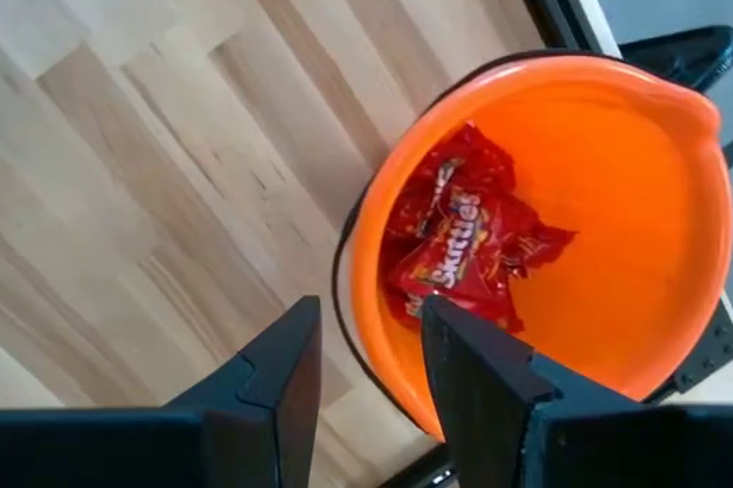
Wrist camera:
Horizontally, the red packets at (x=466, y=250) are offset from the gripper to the right.
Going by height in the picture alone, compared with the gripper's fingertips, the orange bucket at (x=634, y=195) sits higher.
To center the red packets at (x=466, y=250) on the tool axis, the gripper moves 6.1 centimeters right and 4.0 centimeters down.
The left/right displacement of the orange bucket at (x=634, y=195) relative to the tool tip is 14.0 centimeters right.
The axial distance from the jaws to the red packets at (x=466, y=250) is 13.5 centimeters.
